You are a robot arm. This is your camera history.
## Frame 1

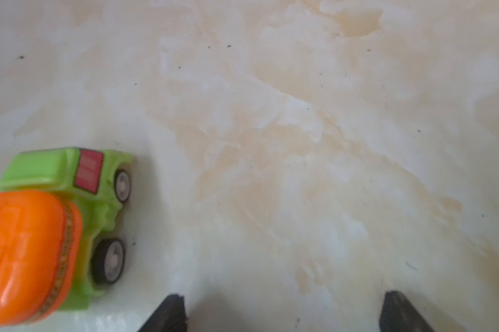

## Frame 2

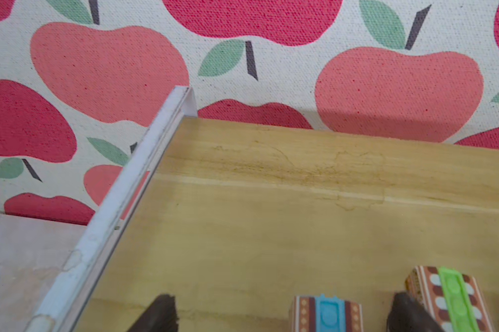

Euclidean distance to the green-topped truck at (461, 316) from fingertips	0.07m.
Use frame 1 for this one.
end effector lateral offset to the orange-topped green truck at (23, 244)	Left: 0.06m.
